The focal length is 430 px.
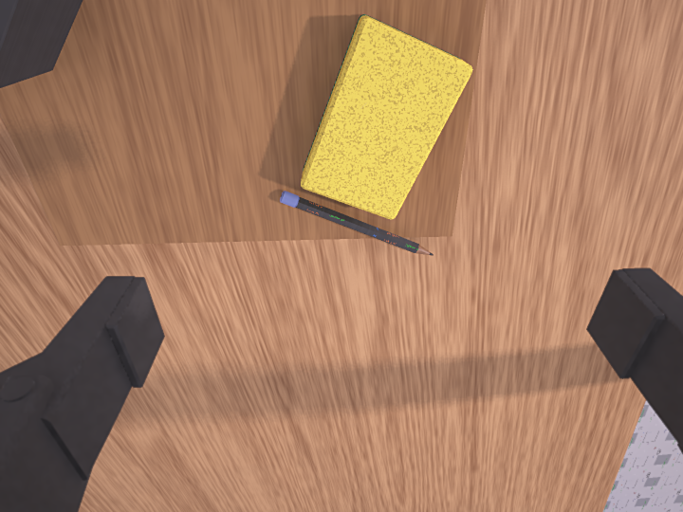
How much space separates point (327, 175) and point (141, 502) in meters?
0.454

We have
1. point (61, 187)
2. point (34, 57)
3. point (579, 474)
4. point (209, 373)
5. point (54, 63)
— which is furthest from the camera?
point (579, 474)

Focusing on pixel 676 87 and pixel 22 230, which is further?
pixel 22 230

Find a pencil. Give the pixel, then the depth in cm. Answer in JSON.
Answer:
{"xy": [351, 223], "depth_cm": 27.5}

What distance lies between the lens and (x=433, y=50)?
20.5 cm

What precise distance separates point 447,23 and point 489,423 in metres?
0.348

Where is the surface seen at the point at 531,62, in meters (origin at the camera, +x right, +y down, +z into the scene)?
(0.103, -0.105, 0.231)

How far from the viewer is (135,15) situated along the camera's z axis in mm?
216

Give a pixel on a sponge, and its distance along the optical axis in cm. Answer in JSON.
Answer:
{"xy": [382, 118], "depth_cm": 22.2}

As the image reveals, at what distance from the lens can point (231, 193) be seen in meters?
0.271

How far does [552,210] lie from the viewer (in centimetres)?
28.2

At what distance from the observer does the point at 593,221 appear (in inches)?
11.29

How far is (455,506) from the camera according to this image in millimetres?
493

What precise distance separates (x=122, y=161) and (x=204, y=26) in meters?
0.095

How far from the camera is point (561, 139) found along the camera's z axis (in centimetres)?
25.6

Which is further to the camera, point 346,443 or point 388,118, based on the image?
point 346,443

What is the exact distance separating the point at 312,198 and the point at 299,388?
0.185 metres

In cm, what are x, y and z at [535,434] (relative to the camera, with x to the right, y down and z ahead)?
(19.0, 17.6, 41.9)

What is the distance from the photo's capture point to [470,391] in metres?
0.381
